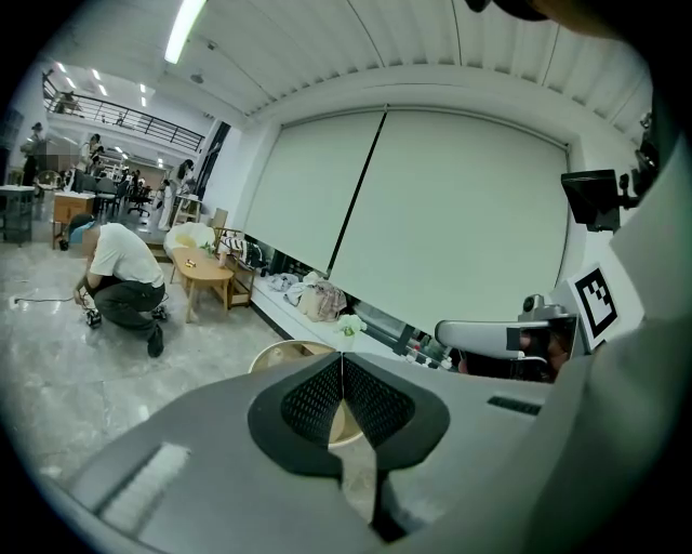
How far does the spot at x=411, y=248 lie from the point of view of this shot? 119.8 centimeters.
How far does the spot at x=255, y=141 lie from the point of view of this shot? 204.3 centimeters.
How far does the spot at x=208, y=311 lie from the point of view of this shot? 143.4 centimeters.
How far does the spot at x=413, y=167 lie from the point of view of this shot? 118.2 centimeters.
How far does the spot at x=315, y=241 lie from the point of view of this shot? 162.4 centimeters.
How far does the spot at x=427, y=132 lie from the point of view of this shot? 110.5 centimeters.
